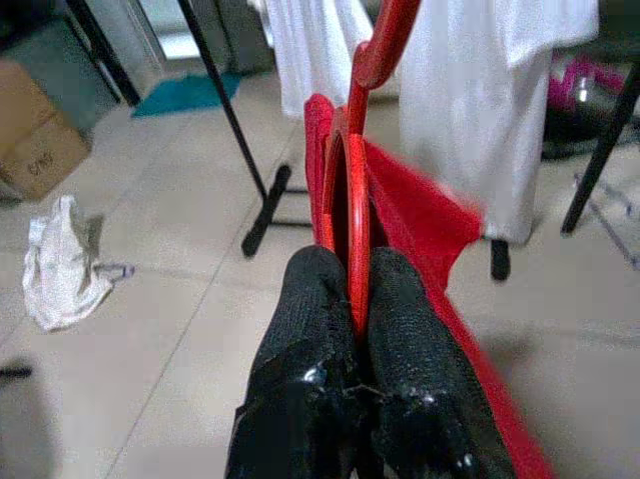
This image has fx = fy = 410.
Depth to the spot at pixel [333, 146], please. A rough figure will do. Write numbers in words. Answer: Ten centimetres.
Depth to the spot at pixel [68, 459], please. A rough figure will do. Write numbers in words. Answer: Eighty-eight centimetres.
Depth to the spot at pixel [391, 57], please. A rough figure will do. Write numbers in words. Answer: Seven centimetres.
Depth to the spot at pixel [106, 392], please. A rough figure will do. Write numbers in words. Answer: Ninety-five centimetres.
Depth to the spot at pixel [479, 173], please. A rough figure will do. Write numbers in words. Answer: Eighty-eight centimetres.
Depth to the spot at pixel [509, 120], please. A rough figure will do. Write numbers in words. Answer: Seventy-three centimetres.
